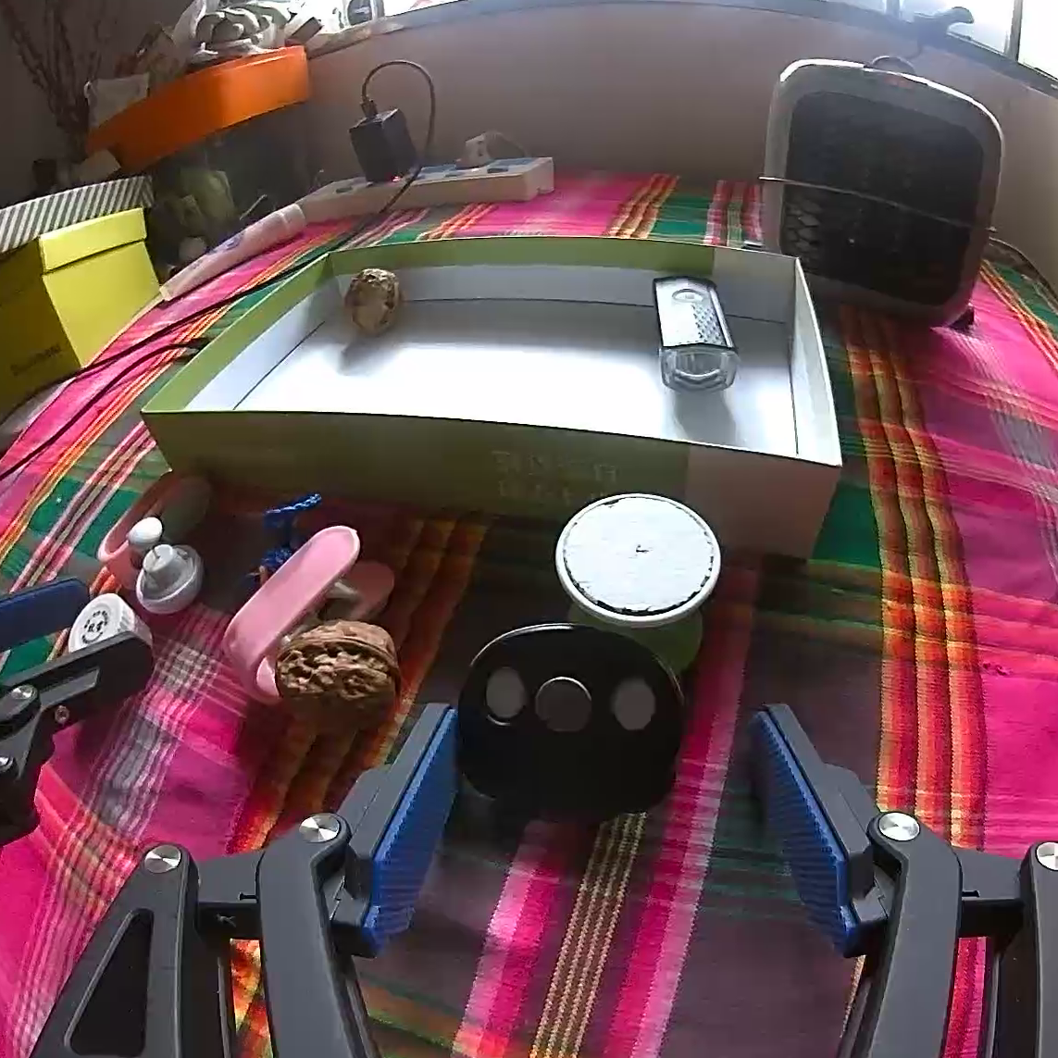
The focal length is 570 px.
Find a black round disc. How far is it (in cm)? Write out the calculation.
Location: (570, 725)
Edges: (459, 712), (681, 730)
Span in the image = sqrt((681 - 459)^2 + (730 - 712)^2) = 223 px
True span: about 4.5 cm
Distance from the camera = focal length * true span / span in the image = 570 * 4.5 / 223 = 11.5 cm
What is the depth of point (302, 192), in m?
0.51
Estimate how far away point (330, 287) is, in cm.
25.5
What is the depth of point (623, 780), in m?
0.11
